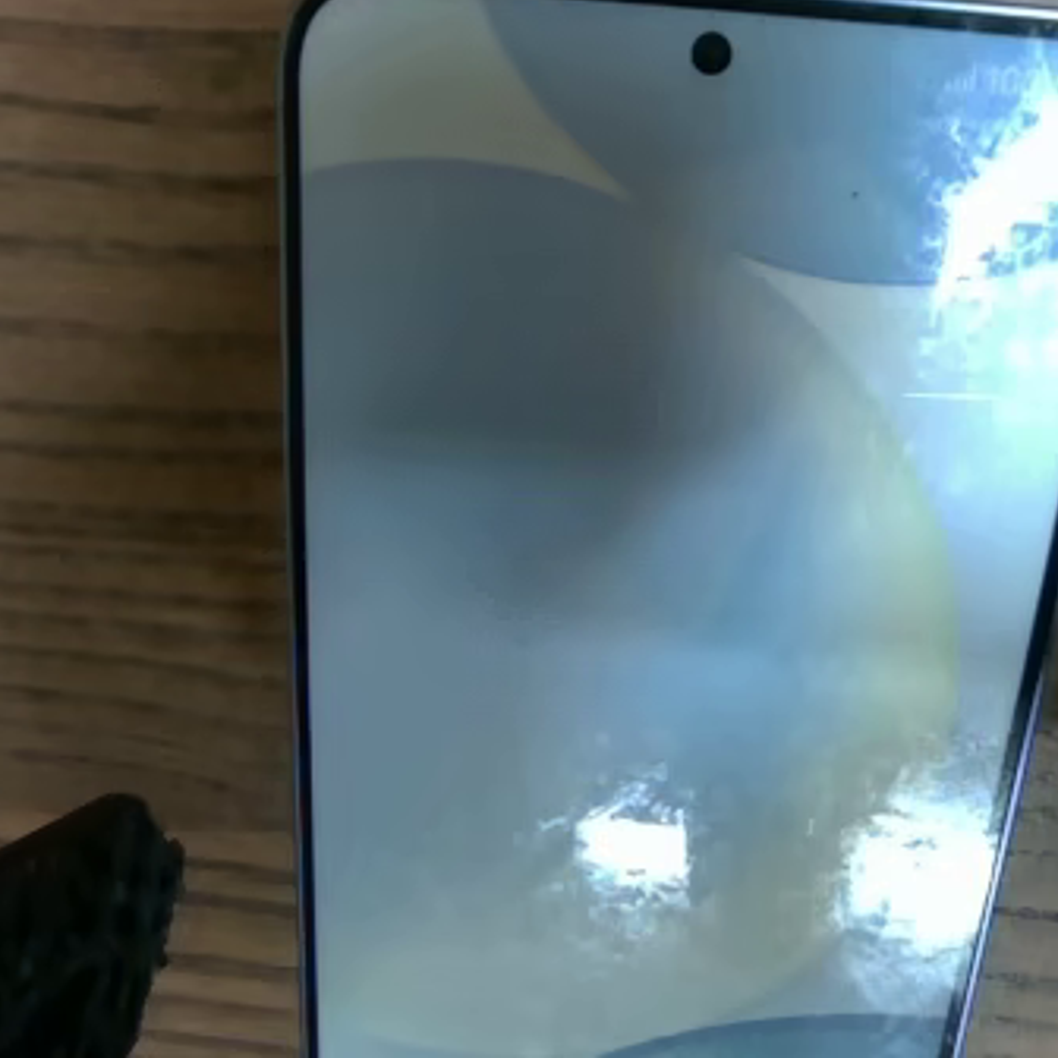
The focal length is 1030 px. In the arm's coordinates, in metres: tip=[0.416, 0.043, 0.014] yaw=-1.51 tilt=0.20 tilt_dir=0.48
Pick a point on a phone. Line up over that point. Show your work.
Phone: pixel (716, 225)
Where the gripper would land: (666, 788)
Error right in the picture ≈ 0.003 m
Error up in the picture ≈ 0.057 m
Picture right, in the arm's axes = (cos(yaw), sin(yaw)) = (cos(-1.51), sin(-1.51)) = (0.061, -0.998)
Picture up, in the arm's axes = (-sin(yaw), cos(yaw)) = (0.998, 0.061)
Move = error right · picture right + error up · picture up = 0.003 · (0.061, -0.998) + 0.057 · (0.998, 0.061) = (0.057, 0.000) m
Target = tip + move = (0.416, 0.043) + (0.057, 0.000) = (0.473, 0.043) m
Distance to move = √(0.057² + 0.000²) = 0.057 m
Lined up already (within 0.02 m)? 0.057 ≥ 0.02, so no
